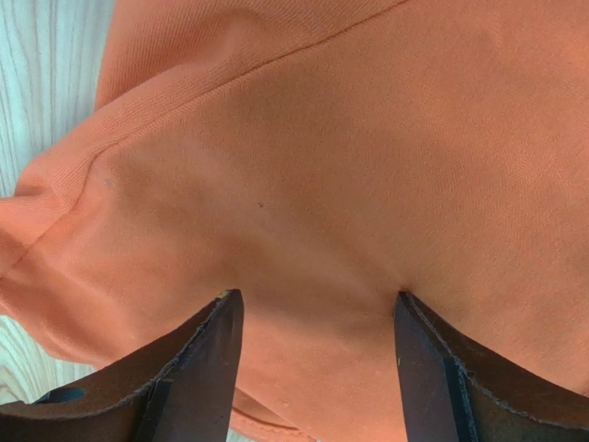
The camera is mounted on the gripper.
1. Report the point-to-point distance between the surface at [84, 63] and the surface at [568, 347]. Answer in a sentence.
Between the surface at [84, 63] and the surface at [568, 347], the distance is 161 millimeters.
2. Report the point-to-point distance between the surface at [582, 51] and the surface at [509, 26]. Answer in a sentence.
Between the surface at [582, 51] and the surface at [509, 26], the distance is 16 millimeters.
3. Report the point-to-point distance between the surface at [44, 237] and the surface at [129, 209]. Answer in a sentence.
Between the surface at [44, 237] and the surface at [129, 209], the distance is 44 millimeters.
4. camera to the surface at [129, 209] distance pls
Answer in a sentence.
The distance from the camera to the surface at [129, 209] comes out to 151 millimeters.
5. Can you tell how far the surface at [568, 347] is from the camera? Answer in a sentence.
In this image, the depth of the surface at [568, 347] is roughly 131 millimeters.
